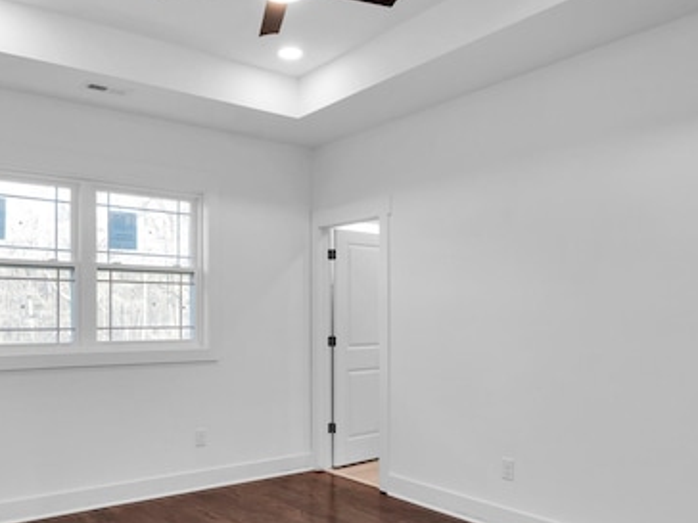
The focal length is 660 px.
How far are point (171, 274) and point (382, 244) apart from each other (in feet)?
5.26

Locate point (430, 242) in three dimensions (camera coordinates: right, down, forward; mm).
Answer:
(548, -126, 4638)

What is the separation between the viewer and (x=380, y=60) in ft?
13.8

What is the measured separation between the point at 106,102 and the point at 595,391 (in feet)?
11.6

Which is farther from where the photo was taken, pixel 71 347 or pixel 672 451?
pixel 71 347

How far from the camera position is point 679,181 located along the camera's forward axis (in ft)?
11.1

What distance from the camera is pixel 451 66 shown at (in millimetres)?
3950

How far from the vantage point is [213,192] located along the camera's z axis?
16.5 ft

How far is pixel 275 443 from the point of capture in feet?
17.3

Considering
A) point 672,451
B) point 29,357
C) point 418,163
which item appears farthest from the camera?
point 418,163

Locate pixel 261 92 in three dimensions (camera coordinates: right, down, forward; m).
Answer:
(-0.63, -1.19, 4.70)

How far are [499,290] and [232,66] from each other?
2338 mm

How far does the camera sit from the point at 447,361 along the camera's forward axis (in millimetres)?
4452

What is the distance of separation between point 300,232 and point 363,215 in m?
0.69

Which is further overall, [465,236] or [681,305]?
[465,236]

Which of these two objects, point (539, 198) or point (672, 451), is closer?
point (672, 451)

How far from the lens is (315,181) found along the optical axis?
18.6 feet

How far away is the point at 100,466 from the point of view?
14.1ft

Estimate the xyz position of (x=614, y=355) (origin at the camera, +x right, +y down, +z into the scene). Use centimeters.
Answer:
(138, 50, 358)

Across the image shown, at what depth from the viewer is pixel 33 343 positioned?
413 cm

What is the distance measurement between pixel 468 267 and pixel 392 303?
732mm

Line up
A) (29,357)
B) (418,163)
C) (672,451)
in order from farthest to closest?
1. (418,163)
2. (29,357)
3. (672,451)

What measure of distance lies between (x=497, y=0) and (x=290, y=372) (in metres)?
3.19
